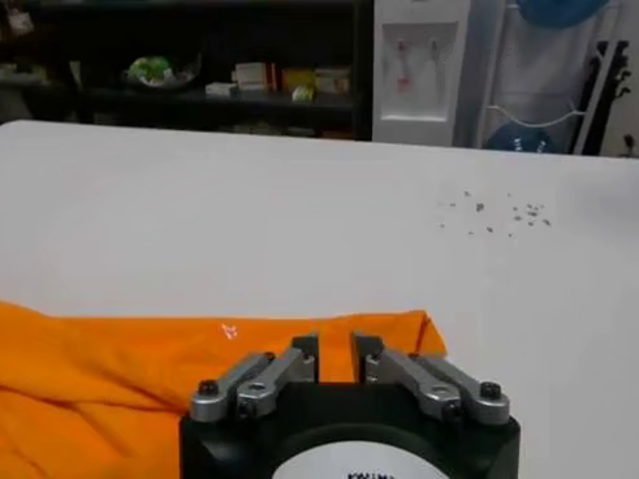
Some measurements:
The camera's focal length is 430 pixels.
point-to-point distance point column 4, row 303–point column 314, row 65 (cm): 174
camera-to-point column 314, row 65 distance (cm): 190
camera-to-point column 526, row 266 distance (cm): 40
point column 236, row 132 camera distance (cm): 210
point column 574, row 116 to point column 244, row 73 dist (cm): 133
